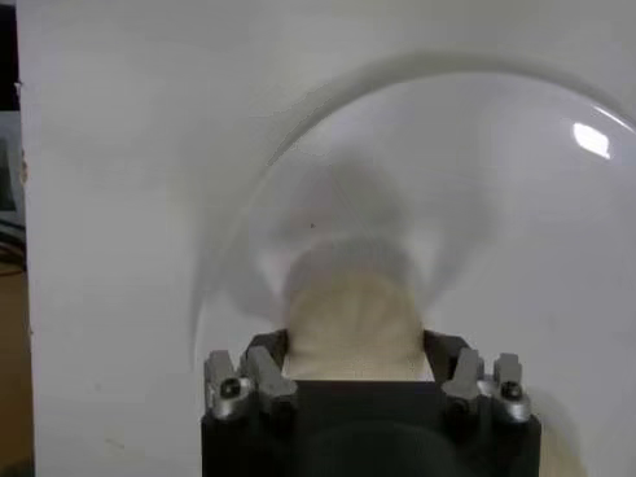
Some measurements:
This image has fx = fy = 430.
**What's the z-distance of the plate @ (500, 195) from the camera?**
9.8 in

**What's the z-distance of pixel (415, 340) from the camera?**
9.0 in

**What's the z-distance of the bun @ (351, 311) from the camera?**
9.1 in

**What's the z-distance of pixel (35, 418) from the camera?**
9.6 in

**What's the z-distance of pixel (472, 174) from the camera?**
9.7 in

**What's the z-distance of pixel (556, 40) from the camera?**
10.2 in

